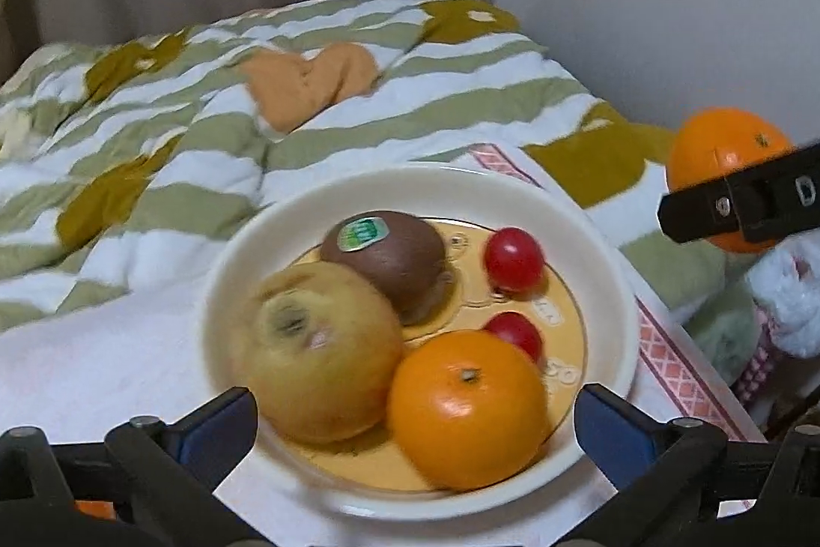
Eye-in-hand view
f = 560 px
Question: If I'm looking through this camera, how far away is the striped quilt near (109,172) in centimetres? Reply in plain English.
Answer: Somewhere near 67.8 cm.

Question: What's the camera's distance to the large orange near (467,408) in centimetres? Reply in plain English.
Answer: That's 18.3 cm.

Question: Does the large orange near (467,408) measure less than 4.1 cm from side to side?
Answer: No

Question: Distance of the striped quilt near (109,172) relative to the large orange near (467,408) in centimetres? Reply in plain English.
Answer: ~68.3 cm

